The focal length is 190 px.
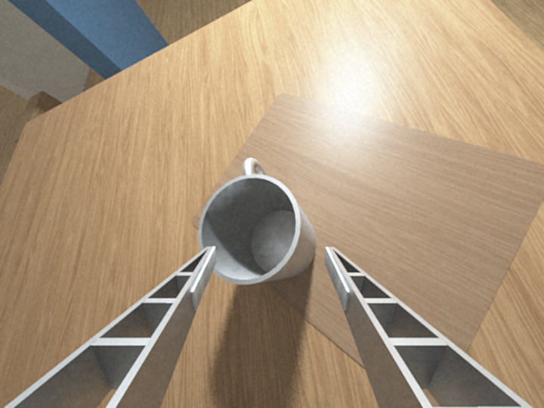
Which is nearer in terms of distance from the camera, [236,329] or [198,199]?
[236,329]

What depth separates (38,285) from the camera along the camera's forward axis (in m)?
0.337

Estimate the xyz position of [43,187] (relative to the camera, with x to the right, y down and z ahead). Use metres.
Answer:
(-0.508, -0.036, 0.433)

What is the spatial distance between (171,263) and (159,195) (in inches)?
4.48

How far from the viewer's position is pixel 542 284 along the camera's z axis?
0.151m

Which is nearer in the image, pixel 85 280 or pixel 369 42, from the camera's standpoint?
pixel 369 42

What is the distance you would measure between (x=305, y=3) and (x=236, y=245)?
0.434m

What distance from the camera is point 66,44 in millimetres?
833

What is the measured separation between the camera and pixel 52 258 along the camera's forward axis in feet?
1.140

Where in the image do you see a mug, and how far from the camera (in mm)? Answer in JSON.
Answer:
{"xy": [256, 229], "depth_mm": 236}

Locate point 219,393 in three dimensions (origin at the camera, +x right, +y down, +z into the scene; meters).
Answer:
(-0.054, 0.193, 0.199)

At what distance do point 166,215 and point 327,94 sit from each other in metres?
0.291

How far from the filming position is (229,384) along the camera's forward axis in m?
0.198

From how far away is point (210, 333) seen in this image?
0.722 ft

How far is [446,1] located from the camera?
0.256 meters

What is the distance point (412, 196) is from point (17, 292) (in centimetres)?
63.9

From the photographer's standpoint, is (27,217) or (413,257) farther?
(27,217)

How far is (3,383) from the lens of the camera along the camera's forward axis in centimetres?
29.4
